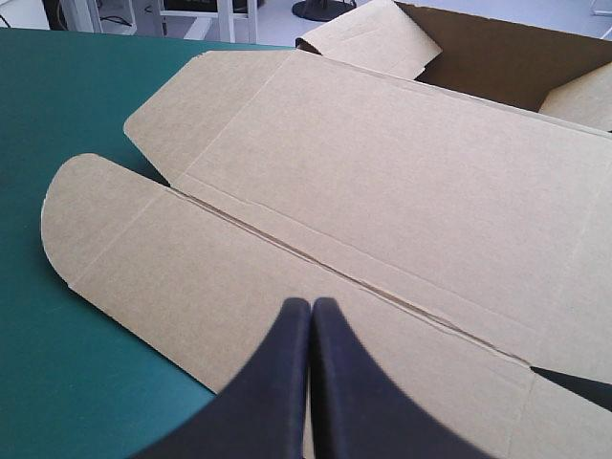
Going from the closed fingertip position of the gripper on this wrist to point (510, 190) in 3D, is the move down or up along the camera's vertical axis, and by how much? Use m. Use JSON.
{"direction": "up", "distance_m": 0.043}

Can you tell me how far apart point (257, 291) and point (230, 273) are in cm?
2.5

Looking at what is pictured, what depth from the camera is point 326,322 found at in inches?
4.06

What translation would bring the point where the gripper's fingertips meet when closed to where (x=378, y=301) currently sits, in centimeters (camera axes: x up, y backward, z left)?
(-2.6, -16.7, -4.4)

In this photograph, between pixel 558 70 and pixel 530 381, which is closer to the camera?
pixel 530 381

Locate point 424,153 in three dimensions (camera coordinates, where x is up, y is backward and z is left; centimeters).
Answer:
(4.0, -34.8, -8.8)

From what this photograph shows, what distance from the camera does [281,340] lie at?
0.310 ft

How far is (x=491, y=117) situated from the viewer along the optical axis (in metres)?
0.356

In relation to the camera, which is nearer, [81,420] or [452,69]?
[81,420]

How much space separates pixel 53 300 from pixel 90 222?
6.8 centimetres

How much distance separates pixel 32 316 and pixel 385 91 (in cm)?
30.6

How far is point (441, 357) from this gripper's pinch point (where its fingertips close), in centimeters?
16.9

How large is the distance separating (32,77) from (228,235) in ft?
1.398

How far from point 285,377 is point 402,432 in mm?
23

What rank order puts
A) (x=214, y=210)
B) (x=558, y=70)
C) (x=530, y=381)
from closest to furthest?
(x=530, y=381) < (x=214, y=210) < (x=558, y=70)

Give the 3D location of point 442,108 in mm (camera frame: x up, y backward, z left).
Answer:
(77, -369, -107)

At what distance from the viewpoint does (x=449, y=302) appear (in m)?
0.284

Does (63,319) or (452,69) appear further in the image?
(452,69)

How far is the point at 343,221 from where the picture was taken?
327 mm

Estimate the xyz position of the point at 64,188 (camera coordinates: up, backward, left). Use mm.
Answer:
(15, -383, 193)

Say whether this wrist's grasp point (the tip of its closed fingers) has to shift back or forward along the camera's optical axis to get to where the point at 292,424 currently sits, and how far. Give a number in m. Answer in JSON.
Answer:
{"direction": "back", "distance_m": 0.055}

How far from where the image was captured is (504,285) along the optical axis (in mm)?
285

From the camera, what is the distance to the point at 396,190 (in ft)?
1.097

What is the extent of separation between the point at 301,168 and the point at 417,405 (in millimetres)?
292

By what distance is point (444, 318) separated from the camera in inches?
10.96

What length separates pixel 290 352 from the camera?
0.091m

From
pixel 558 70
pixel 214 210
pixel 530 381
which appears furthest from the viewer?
pixel 558 70
